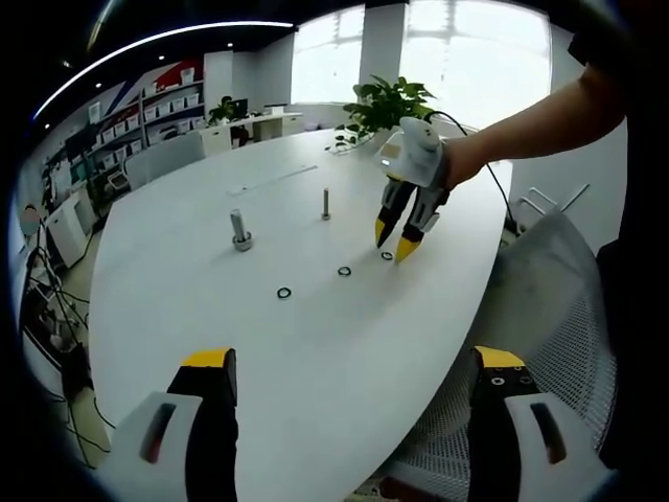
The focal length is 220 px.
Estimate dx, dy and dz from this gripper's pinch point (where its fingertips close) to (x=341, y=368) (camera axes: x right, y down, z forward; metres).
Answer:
(-0.011, 0.057, 0.089)

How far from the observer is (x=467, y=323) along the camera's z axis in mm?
250

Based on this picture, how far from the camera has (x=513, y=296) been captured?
265 mm

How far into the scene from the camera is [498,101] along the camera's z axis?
1520 mm

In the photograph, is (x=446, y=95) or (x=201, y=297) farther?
(x=446, y=95)

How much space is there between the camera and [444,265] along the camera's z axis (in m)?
0.337

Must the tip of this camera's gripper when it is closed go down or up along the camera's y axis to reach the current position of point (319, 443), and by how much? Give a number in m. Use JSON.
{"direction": "down", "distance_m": 0.109}

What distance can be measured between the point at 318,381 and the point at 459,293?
0.226 metres

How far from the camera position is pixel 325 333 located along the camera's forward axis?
0.776 ft

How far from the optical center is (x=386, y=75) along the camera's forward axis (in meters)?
2.250

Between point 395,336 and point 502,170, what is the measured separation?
50.97 inches

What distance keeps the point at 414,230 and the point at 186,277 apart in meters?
0.353

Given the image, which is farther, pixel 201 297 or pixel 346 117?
pixel 346 117

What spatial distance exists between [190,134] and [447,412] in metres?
1.364

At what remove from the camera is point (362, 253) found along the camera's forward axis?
1.140ft

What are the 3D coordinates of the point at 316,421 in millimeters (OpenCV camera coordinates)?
(-29, 153, 159)

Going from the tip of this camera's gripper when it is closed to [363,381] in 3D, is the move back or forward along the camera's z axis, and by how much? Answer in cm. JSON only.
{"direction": "forward", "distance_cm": 8.0}

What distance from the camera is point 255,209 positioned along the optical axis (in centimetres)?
44.2

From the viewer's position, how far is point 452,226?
43.3 centimetres

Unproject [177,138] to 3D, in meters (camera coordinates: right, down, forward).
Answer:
(-0.885, -0.606, 0.765)

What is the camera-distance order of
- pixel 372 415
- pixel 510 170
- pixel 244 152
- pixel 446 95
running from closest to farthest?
1. pixel 372 415
2. pixel 244 152
3. pixel 510 170
4. pixel 446 95

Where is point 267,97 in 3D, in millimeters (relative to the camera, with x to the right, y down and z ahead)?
(-1805, -3513, 3757)

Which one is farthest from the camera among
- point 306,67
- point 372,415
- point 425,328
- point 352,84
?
point 306,67

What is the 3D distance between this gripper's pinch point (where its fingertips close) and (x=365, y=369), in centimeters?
10.8

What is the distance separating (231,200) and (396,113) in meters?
0.717

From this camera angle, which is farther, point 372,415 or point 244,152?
point 244,152

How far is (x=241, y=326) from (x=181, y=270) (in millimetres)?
173
